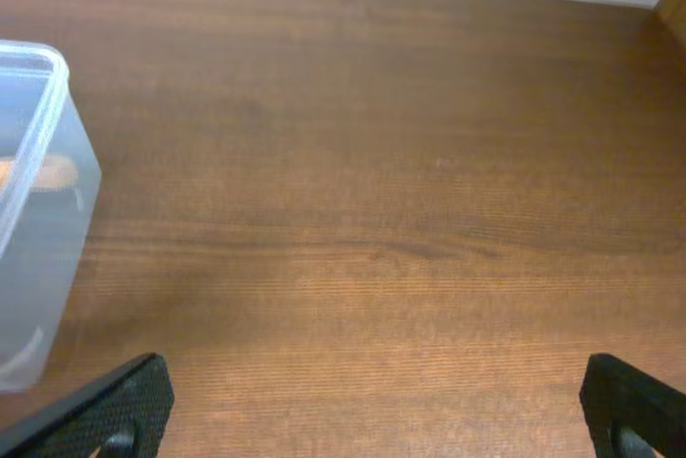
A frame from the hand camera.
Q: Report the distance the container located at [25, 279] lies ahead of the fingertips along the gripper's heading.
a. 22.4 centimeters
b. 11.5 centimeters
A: b. 11.5 centimeters
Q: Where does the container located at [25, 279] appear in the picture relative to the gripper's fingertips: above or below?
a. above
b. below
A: a. above
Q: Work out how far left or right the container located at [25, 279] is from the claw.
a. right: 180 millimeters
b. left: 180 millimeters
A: b. left: 180 millimeters
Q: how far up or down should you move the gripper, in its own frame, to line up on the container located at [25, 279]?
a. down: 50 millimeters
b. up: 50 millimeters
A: a. down: 50 millimeters
